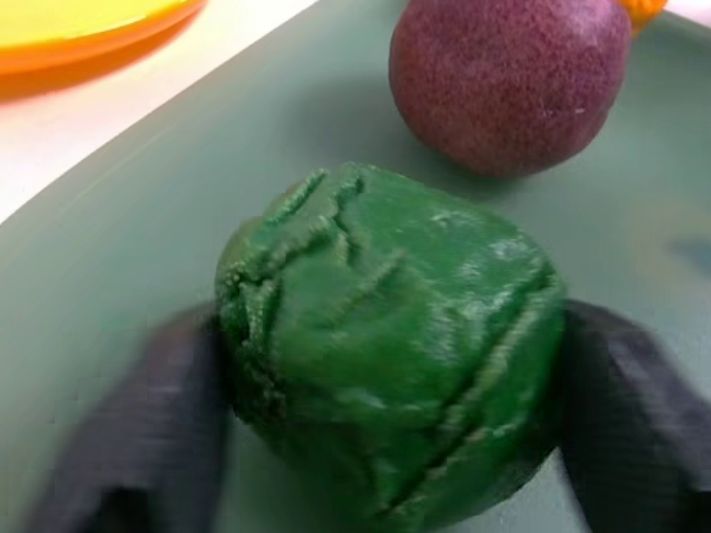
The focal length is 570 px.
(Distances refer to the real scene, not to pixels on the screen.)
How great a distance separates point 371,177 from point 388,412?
4.3 centimetres

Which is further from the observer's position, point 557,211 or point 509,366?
point 557,211

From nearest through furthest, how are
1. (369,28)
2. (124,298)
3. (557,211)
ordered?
(124,298) → (557,211) → (369,28)

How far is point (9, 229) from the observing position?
0.444 feet

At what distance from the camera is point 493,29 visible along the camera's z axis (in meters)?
0.14

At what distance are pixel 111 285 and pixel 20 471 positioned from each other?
0.145ft

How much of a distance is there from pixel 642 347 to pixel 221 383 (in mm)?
62

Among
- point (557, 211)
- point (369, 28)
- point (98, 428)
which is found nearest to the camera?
point (98, 428)

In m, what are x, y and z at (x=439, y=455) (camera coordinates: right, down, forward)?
(0.011, 0.026, 0.077)

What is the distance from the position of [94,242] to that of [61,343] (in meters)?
0.03

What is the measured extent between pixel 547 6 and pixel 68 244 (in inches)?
5.09

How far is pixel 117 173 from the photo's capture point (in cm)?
15.4

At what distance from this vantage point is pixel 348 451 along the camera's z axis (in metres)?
0.08

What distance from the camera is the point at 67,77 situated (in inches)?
7.17

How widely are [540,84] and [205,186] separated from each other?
9.1 cm

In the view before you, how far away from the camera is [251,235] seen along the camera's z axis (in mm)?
92

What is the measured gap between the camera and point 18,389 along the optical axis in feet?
0.36

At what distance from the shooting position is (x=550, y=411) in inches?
3.45

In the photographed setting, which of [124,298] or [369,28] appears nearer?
[124,298]

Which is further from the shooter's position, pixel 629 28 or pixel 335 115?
pixel 335 115

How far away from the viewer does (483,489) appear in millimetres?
83

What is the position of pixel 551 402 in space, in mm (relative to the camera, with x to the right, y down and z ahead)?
(30, 21, 88)

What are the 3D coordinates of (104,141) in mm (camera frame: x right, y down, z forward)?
(-74, -37, 164)
